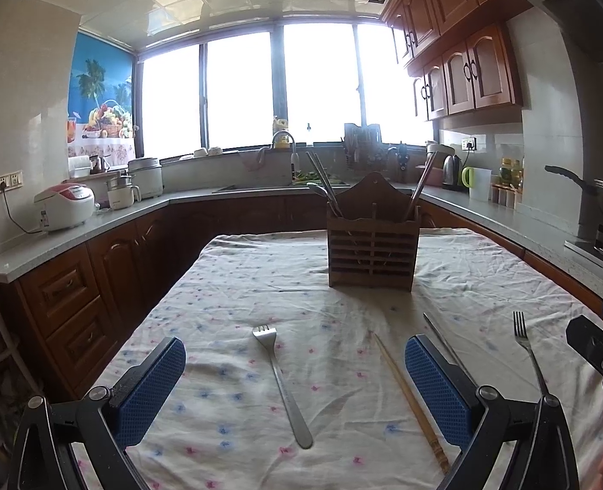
estimated depth of the steel fork located at column 283, row 387 - 23 cm
camera range to the cloth-covered counter located at column 229, row 288 - 44 cm
the slatted wooden utensil holder located at column 373, row 254 z distance from camera - 41 cm
